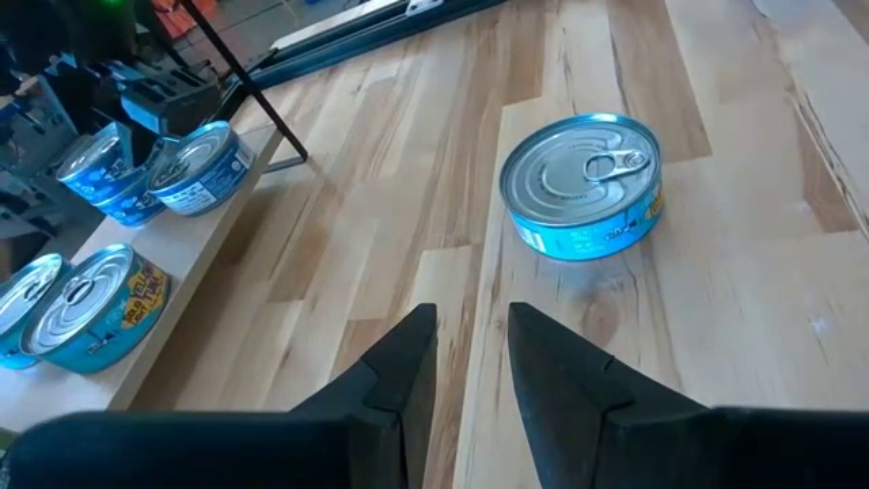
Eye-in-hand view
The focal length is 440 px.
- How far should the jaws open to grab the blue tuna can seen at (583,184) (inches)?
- Approximately 3.2 in.
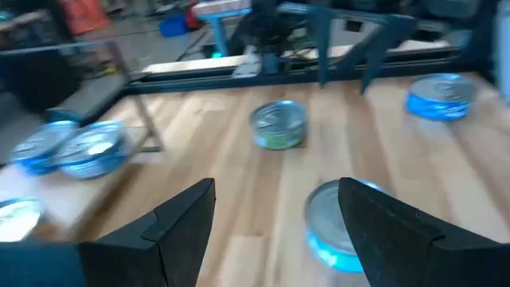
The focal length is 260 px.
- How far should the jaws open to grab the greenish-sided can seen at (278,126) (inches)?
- Approximately 3.2 in.
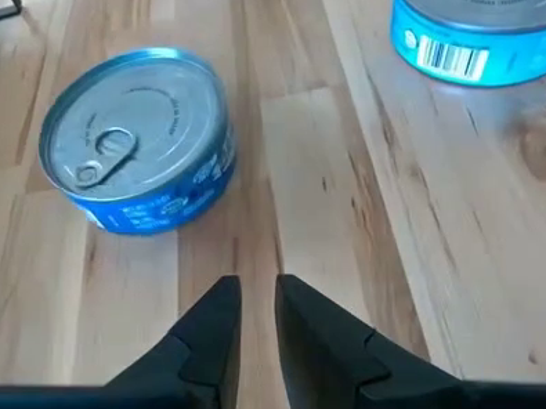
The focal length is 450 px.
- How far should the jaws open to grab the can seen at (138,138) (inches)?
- Approximately 3.1 in.
